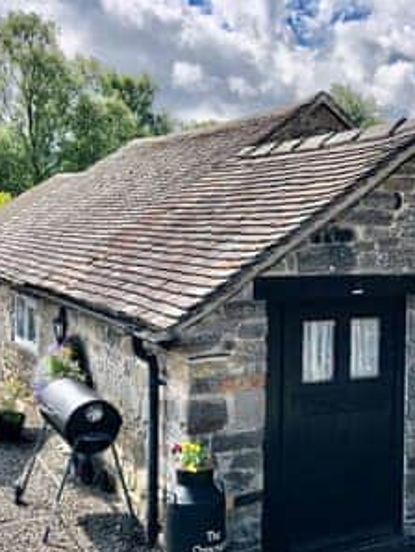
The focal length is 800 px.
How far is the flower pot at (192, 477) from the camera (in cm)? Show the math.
Endpoints: (175, 478), (214, 477)
True size ≈ 31.0 cm
Size in the image = √((214 - 175)² + (478 - 477)²) = 39 px
Depth = focal length × true size / size in the image = 800 × 31.0 / 39 = 635.9 cm
